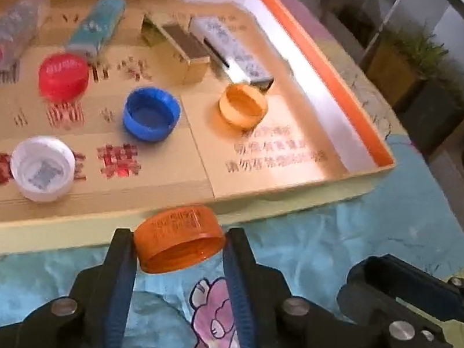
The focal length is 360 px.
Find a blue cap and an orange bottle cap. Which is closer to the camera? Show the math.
Blue cap: pixel (151, 113), depth ≈ 19.8 cm
Orange bottle cap: pixel (180, 239), depth ≈ 10.6 cm
Comparison: 10.6 < 19.8
Closer: orange bottle cap
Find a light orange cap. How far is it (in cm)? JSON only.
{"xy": [244, 105], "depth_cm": 22.5}
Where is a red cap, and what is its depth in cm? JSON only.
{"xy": [64, 76], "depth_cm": 18.7}
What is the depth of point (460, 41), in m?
1.081
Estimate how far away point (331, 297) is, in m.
0.161
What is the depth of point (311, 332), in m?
0.068
